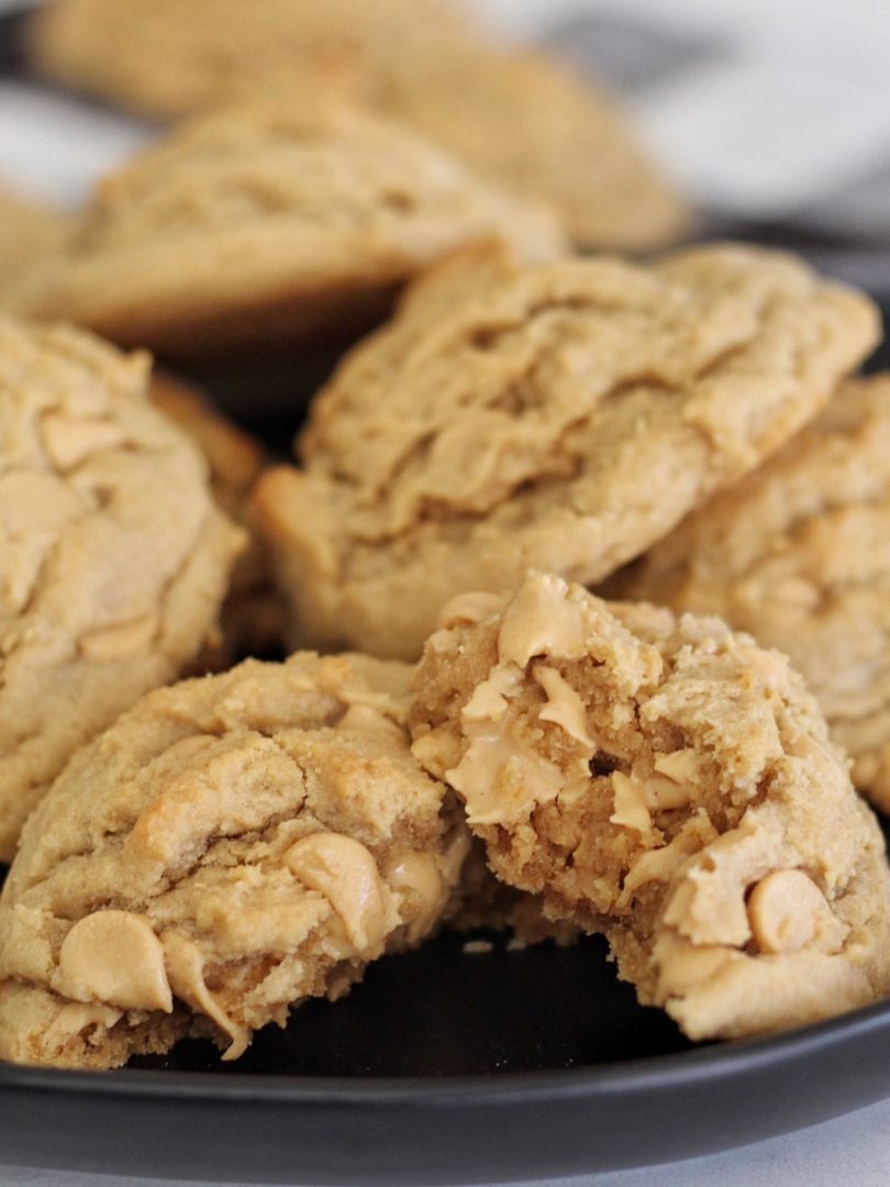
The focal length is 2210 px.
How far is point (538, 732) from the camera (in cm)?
20.8
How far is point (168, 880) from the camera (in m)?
0.207
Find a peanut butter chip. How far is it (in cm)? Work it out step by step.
Position in the image: (198, 990)
Opposite edges: (164, 935), (242, 1054)
Size in pixels = sqrt((242 - 164)^2 + (1054 - 935)^2) = 142 px
Real size ≈ 1.3 cm
Distance from the camera = focal length * real size / size in pixels = 2210 * 1.3 / 142 = 20.2 cm
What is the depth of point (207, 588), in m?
0.239
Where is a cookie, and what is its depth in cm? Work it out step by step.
Position in the image: (544, 426)
Opposite edges: (273, 550), (843, 288)
Size in pixels = sqrt((843 - 273)^2 + (550 - 288)^2) = 627 px
Real size ≈ 7.0 cm
Distance from the camera = focal length * real size / size in pixels = 2210 * 7.0 / 627 = 24.7 cm
